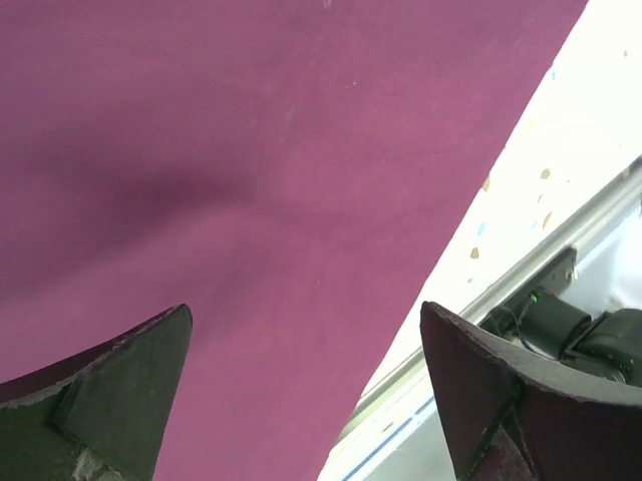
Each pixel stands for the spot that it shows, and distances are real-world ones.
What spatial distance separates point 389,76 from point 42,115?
17.4 centimetres

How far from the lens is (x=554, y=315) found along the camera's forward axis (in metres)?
0.432

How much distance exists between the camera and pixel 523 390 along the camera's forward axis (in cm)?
7.5

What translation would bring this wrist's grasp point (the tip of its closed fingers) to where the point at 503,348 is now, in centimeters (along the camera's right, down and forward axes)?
(5.2, 0.2, -5.1)

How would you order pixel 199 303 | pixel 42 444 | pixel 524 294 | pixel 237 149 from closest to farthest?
pixel 42 444
pixel 237 149
pixel 199 303
pixel 524 294

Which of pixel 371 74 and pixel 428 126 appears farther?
pixel 428 126

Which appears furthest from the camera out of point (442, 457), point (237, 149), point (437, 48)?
point (442, 457)

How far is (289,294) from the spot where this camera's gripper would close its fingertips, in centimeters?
10.6

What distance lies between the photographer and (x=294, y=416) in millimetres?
306

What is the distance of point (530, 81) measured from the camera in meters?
0.309

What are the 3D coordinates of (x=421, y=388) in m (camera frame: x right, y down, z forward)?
(0.100, 0.153, 0.412)

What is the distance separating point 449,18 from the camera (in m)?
0.237

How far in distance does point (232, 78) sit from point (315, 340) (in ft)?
0.602

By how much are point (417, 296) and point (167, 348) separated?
0.824 feet

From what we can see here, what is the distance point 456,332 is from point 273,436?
241 millimetres

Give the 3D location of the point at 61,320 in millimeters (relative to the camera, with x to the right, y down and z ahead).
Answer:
(-123, 35, 179)

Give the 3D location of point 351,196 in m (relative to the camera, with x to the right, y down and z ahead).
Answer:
(0.015, -0.030, 0.250)

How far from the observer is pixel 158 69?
16.2 cm

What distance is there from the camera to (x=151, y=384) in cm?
11.2

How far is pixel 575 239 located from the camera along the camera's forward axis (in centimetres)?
49.7

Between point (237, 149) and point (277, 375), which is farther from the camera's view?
point (277, 375)

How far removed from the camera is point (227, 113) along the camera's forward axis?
0.185m

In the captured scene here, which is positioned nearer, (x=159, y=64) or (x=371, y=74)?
(x=159, y=64)

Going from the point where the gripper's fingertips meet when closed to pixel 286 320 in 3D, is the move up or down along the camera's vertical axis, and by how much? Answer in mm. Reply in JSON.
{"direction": "down", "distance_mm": 26}

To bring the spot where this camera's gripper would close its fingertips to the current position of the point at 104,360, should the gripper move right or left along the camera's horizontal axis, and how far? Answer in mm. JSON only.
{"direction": "left", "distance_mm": 44}

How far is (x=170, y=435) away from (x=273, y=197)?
0.163m

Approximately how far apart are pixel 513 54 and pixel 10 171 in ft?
1.023
